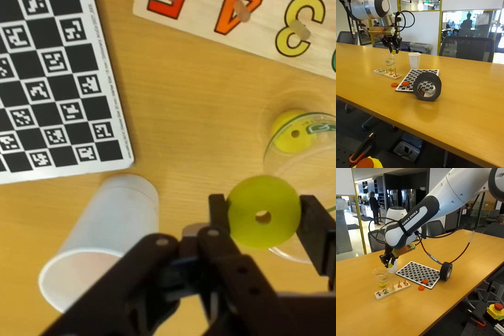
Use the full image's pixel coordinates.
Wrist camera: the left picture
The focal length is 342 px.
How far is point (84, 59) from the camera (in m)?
0.251
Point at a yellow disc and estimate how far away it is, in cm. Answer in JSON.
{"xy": [262, 193], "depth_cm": 15.8}
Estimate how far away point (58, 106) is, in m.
0.270
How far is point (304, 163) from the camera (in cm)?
31.4
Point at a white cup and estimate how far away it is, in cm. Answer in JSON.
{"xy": [121, 215], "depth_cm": 26.4}
